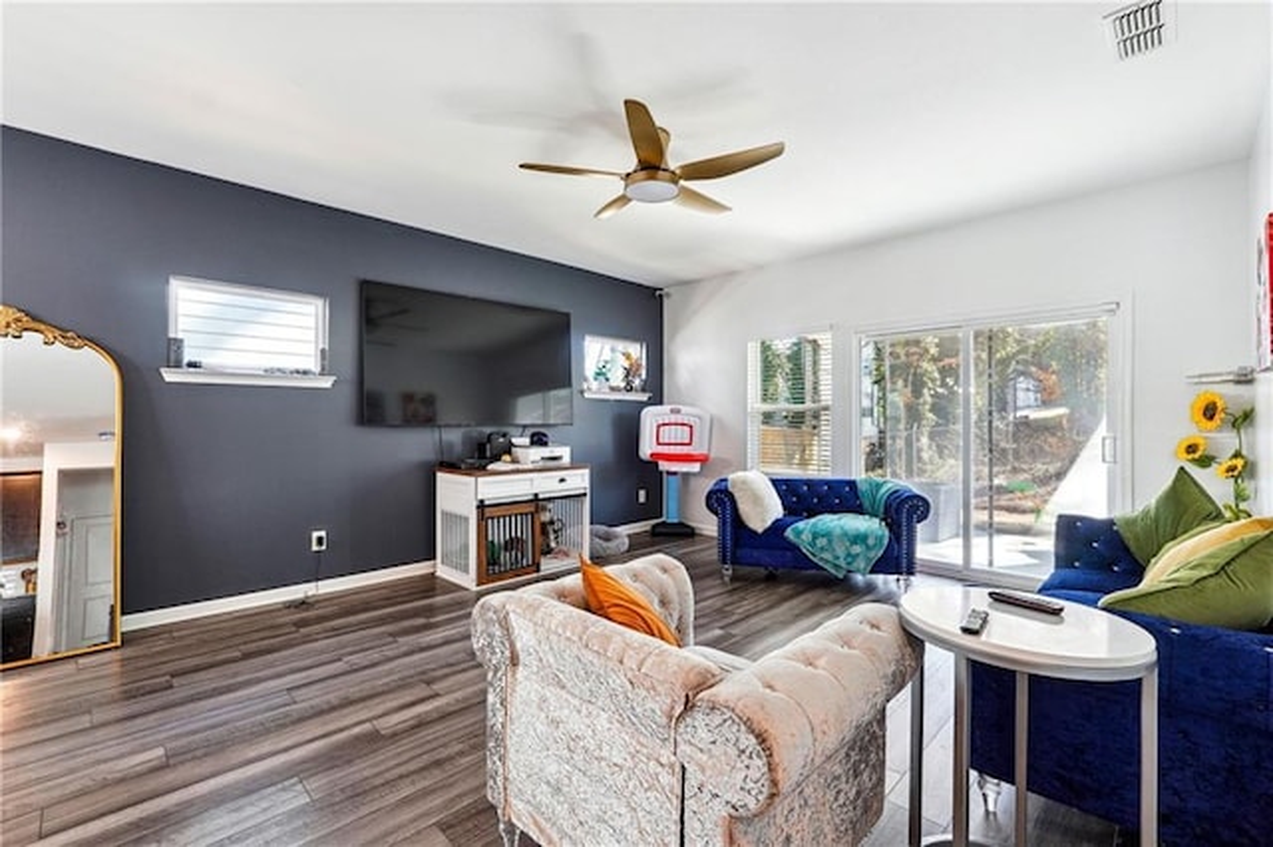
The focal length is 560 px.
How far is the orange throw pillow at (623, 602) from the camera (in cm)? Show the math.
Edges: (581, 578), (680, 646)
Real span across the view ≈ 32.0 cm
Span in pixels = sqrt((680 - 581)^2 + (646 - 578)^2) = 120 px
Distance = focal length * real span / span in pixels = 560 * 32.0 / 120 = 149.3 cm
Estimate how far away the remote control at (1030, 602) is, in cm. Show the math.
Edges: (987, 592), (1063, 611)
Real span across the view ≈ 22.0 cm
Span in pixels = sqrt((1063 - 987)^2 + (611 - 592)^2) = 78 px
Distance = focal length * real span / span in pixels = 560 * 22.0 / 78 = 157.9 cm
